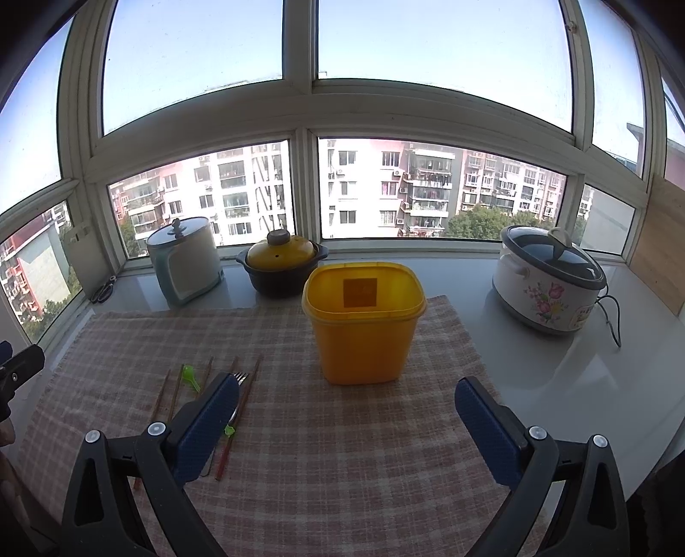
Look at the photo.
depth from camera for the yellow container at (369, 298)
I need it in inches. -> 15.7 inches.
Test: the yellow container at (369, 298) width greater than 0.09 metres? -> Yep.
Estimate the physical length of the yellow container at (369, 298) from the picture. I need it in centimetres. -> 17.1 centimetres.
